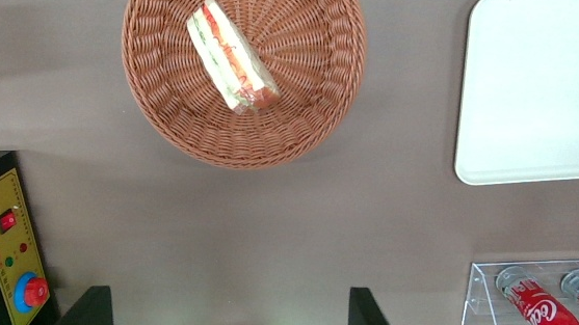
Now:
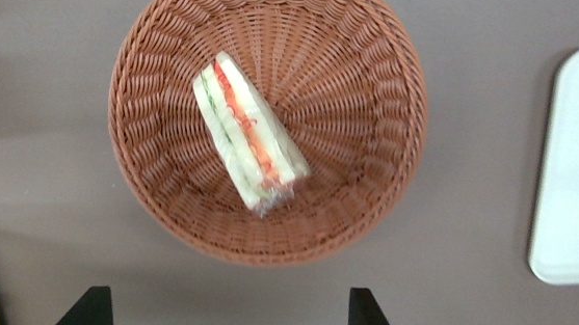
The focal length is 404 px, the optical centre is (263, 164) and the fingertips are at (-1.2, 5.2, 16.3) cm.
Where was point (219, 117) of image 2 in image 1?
[208, 47]
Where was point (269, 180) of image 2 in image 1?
[245, 88]
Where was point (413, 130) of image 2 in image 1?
[356, 56]
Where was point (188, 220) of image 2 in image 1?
[185, 134]
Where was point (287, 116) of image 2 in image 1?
[261, 50]
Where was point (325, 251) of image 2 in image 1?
[292, 156]
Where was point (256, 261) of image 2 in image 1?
[238, 165]
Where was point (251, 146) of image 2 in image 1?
[231, 65]
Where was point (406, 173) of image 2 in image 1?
[352, 92]
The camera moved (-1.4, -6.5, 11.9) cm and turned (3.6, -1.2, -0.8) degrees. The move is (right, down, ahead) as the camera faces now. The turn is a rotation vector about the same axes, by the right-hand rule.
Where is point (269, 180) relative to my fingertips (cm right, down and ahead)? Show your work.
Same point in image 1: (245, 88)
Lens distortion: small
Without the rotation = (245, 88) rotated by (-3.6, 1.2, 0.8) degrees = (254, 114)
Parallax in y = 114 - 180 = -66 px
Pixels from centre = 114 - 164 = -50 px
Depth = (focal length * move down - pixels from centre * move ahead) / parallax = (404 * (-6.5) - (-50) * 11.9) / (-66) = (-2626 - (-595)) / (-66) = -2031 / (-66) = 30.8 cm
Right of the camera = (x - centre x) * depth / focal length = (269 - 263) * 30.8 / 404 = 0.5 cm
Down from the camera = (y - centre y) * depth / focal length = (180 - 164) * 30.8 / 404 = 1.2 cm
From the fingertips = (right, down, depth) - fingertips = (0.5, 1.2, 30.8) - (-1.2, 5.2, 16.3) = (1.7, -4.0, 14.5) cm
Between the fingers? no
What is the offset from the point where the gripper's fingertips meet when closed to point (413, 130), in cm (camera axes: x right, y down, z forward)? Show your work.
Same point in image 1: (356, 56)
Lens distortion: small
Without the rotation = (356, 56) rotated by (-3.6, 1.2, 0.8) degrees = (365, 84)
Parallax in x = 365 - 413 = -48 px
Pixels from centre = 365 - 263 = 102 px
Depth = (focal length * move right - pixels from centre * move ahead) / parallax = (404 * (-1.4) - 102 * 11.9) / (-48) = (-565.6 - 1213.8) / (-48) = -1779.4 / (-48) = 37.1 cm
Right of the camera = (x - centre x) * depth / focal length = (413 - 263) * 37.1 / 404 = 13.8 cm
Down from the camera = (y - centre y) * depth / focal length = (130 - 164) * 37.1 / 404 = -3.1 cm
From the fingertips = (right, down, depth) - fingertips = (13.8, -3.1, 37.1) - (-1.2, 5.2, 16.3) = (15.0, -8.3, 20.8) cm
Between the fingers? no
